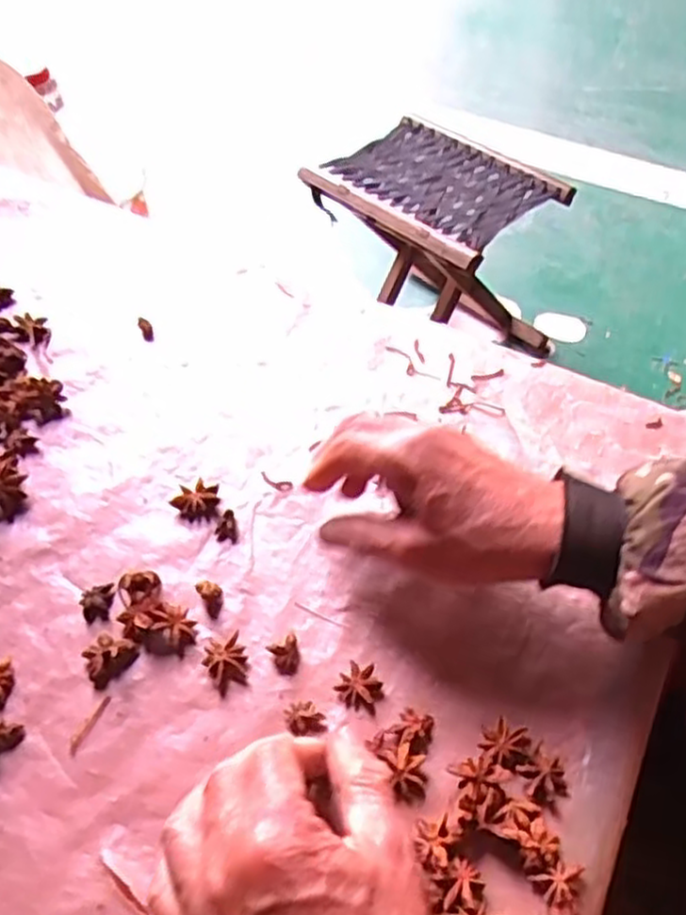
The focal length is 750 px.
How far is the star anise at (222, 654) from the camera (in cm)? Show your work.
Opposite edges: (234, 631), (234, 682)
True size ≈ 2.7 cm
Apparent size = 682 - 631 = 51 px
Distance from the camera = focal length · true size / apparent size = 750 · 2.7 / 51 = 39.7 cm
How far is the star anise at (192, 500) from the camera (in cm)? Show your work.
Opposite edges: (169, 502), (220, 502)
True size ≈ 3.1 cm
Apparent size = 220 - 169 = 51 px
Distance from the camera = focal length · true size / apparent size = 750 · 3.1 / 51 = 45.6 cm
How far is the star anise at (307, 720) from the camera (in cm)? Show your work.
Opposite edges: (284, 718), (326, 718)
True size ≈ 2.1 cm
Apparent size = 326 - 284 = 42 px
Distance from the camera = focal length · true size / apparent size = 750 · 2.1 / 42 = 37.5 cm
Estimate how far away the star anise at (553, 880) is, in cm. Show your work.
Opposite edges: (536, 890), (583, 867)
True size ≈ 2.4 cm
Apparent size = √((583 - 536)² + (890 - 867)²) = 52 px
Distance from the camera = focal length · true size / apparent size = 750 · 2.4 / 52 = 34.6 cm
